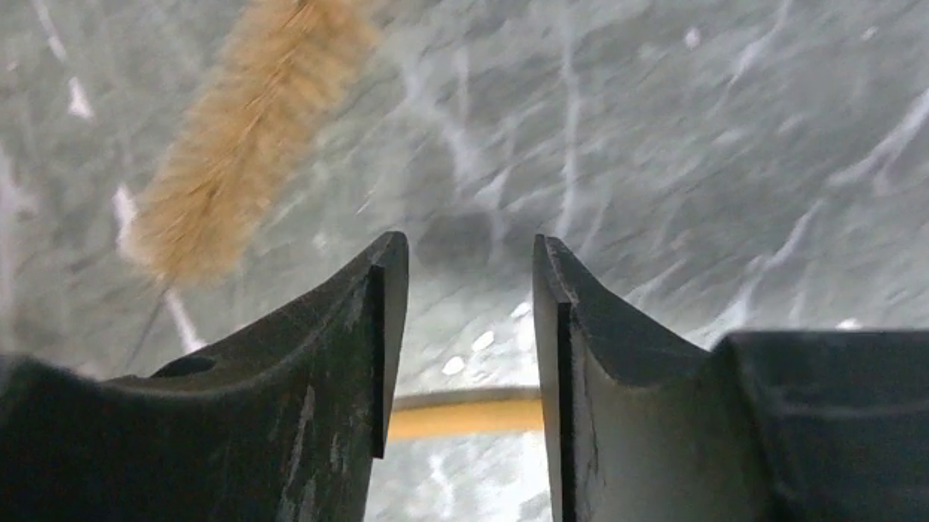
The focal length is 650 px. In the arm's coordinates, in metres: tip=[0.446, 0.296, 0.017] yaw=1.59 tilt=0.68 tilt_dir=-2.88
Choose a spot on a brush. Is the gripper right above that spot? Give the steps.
Brush: at (300, 45)
Spot straight below the gripper: (476, 245)
Offset right in the picture ~ -0.041 m
Offset up in the picture ~ 0.047 m
Picture right, in the arm's axes = (cos(yaw), sin(yaw)) = (cos(1.59), sin(1.59)) = (-0.019, 1.000)
Picture up, in the arm's axes = (-sin(yaw), cos(yaw)) = (-1.000, -0.019)
Move = offset right * picture right + offset up * picture up = -0.041 * (-0.019, 1.000) + 0.047 * (-1.000, -0.019) = (-0.046, -0.042) m
New position = tip + move = (0.446, 0.296) + (-0.046, -0.042) = (0.400, 0.254) m
Length of the move = sqrt((-0.046)**2 + (-0.042)**2) = 0.062 m
Lined up (within 0.02 m)? 0.062 >= 0.02, so no
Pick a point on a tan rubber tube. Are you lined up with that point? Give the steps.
Tan rubber tube: at (454, 413)
Spot straight below the gripper: (476, 245)
Offset right in the picture ~ -0.006 m
Offset up in the picture ~ -0.046 m
Picture right, in the arm's axes = (cos(yaw), sin(yaw)) = (cos(1.59), sin(1.59)) = (-0.019, 1.000)
Picture up, in the arm's axes = (-sin(yaw), cos(yaw)) = (-1.000, -0.019)
Move = offset right * picture right + offset up * picture up = -0.006 * (-0.019, 1.000) + (-0.046) * (-1.000, -0.019) = (0.046, -0.005) m
New position = tip + move = (0.446, 0.296) + (0.046, -0.005) = (0.492, 0.291) m
Length of the move = sqrt(0.046**2 + (-0.005)**2) = 0.046 m
Lined up (within 0.02 m)? 0.046 >= 0.02, so no
